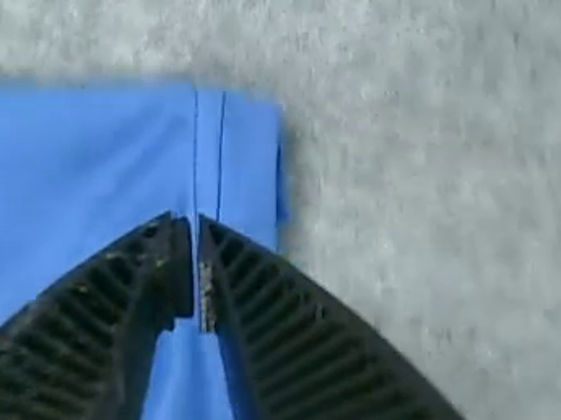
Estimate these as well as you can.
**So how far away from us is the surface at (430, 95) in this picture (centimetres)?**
about 22.6 cm

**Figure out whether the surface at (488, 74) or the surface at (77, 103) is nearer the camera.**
the surface at (77, 103)

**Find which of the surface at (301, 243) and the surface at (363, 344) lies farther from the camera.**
the surface at (301, 243)

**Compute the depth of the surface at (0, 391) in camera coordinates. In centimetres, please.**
about 9.1 cm

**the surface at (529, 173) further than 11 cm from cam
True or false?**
true

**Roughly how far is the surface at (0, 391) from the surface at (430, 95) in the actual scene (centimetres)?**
about 16.6 cm

